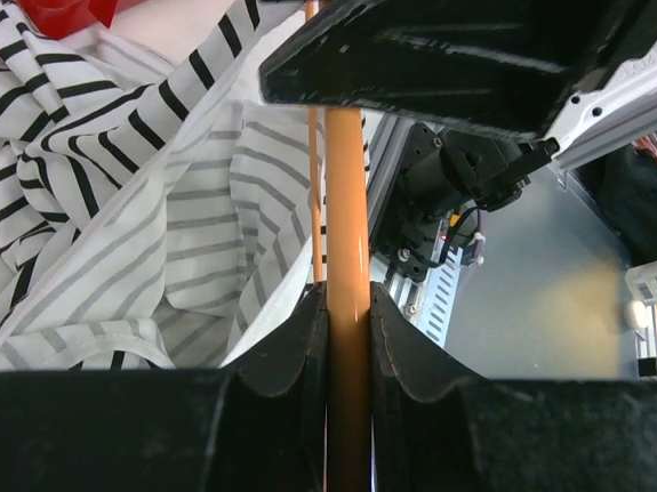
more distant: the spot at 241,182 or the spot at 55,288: the spot at 241,182
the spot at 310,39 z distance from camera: 10.9 cm
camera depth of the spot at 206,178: 29.1 cm
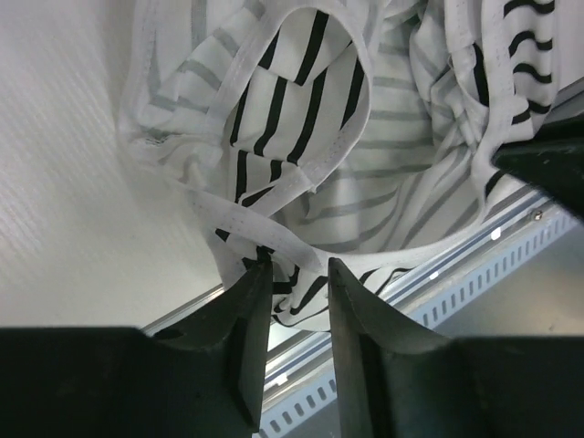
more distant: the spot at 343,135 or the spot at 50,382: the spot at 343,135
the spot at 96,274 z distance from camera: 17.9 cm
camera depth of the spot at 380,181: 22.9 cm
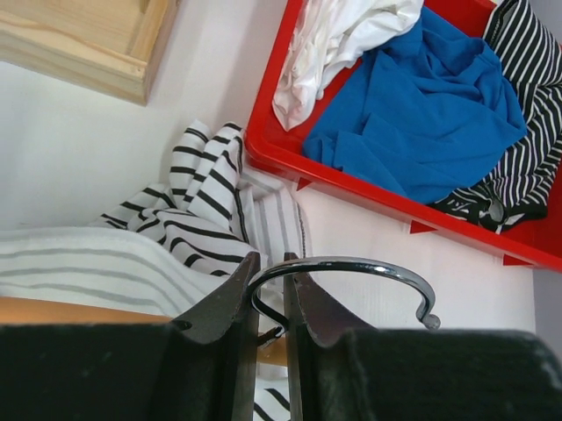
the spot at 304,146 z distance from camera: 36.1 cm
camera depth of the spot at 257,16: 39.1 cm
